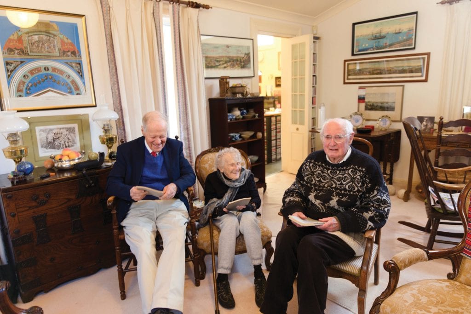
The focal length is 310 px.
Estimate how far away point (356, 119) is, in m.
4.47
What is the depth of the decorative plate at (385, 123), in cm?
432.8
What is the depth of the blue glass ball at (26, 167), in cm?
221.7
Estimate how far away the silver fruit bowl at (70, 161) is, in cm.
242.4
